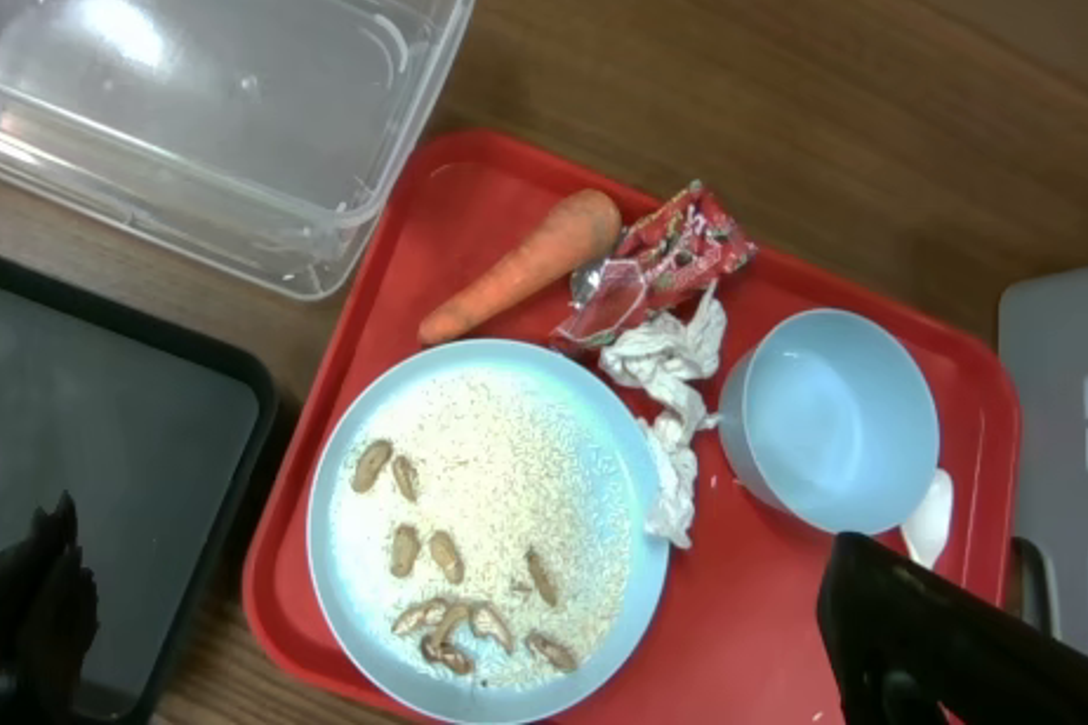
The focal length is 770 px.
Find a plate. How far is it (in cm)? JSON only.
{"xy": [436, 690], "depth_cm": 36.2}
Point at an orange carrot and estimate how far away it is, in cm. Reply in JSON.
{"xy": [573, 238], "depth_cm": 41.2}
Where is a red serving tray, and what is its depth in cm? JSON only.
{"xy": [728, 657], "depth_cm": 40.6}
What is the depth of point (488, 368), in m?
0.404
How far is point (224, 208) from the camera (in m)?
0.365
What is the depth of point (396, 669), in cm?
36.1
